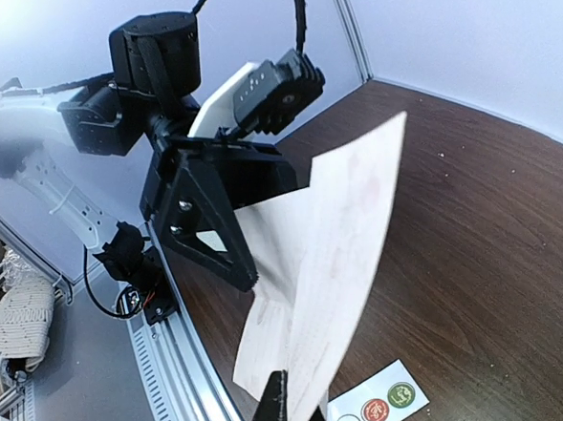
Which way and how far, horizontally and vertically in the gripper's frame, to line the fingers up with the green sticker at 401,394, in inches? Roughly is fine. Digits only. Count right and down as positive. 5, 9
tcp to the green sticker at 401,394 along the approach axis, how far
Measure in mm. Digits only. 142
